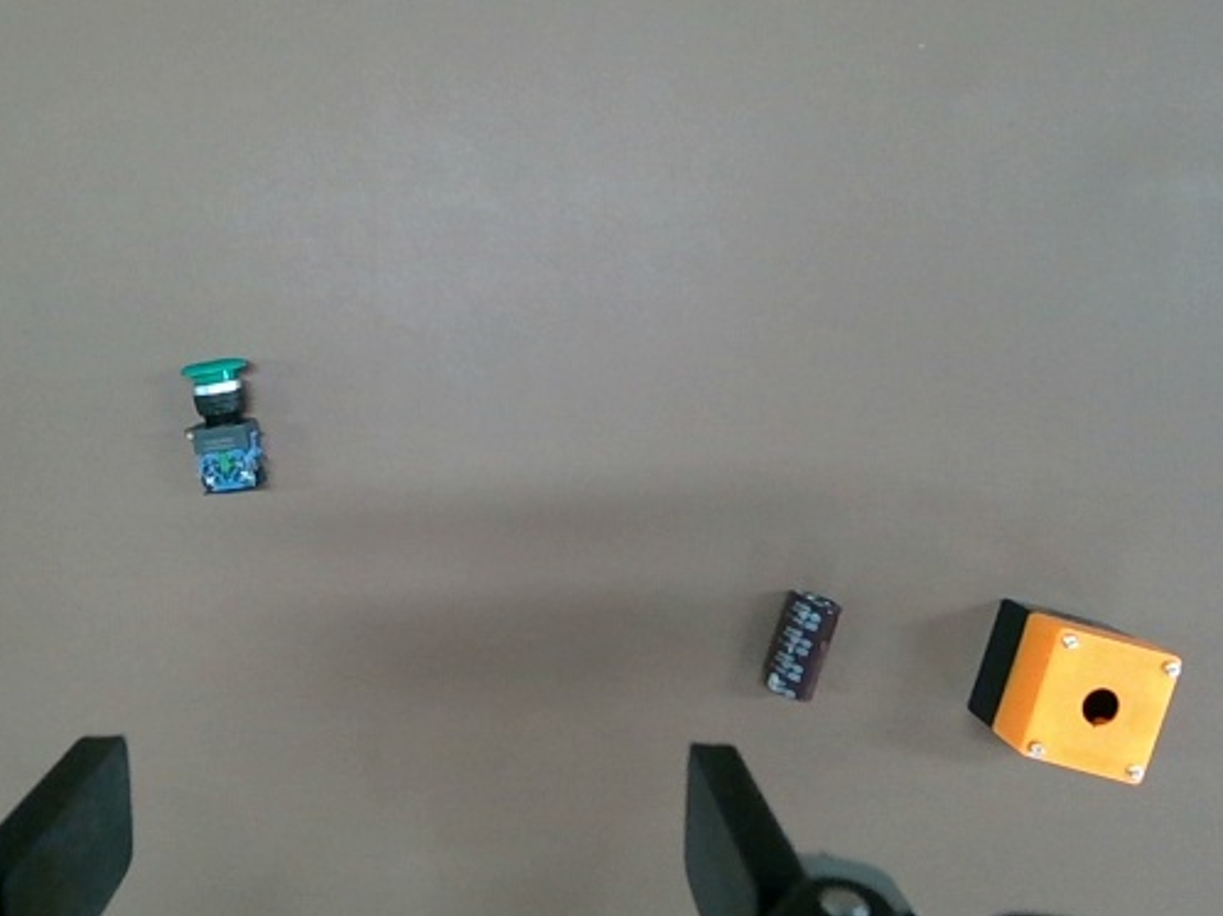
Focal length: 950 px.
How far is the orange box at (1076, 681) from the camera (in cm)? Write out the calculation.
True size ≈ 8.2 cm
Edges: (1049, 763), (1095, 625)
Apparent size = √((1095 − 1049)² + (763 − 625)²) = 145 px
Depth = focal length × true size ÷ apparent size = 950 × 8.2 ÷ 145 = 53.7 cm
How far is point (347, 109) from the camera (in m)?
0.57
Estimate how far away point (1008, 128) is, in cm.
56.5
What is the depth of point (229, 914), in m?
0.62
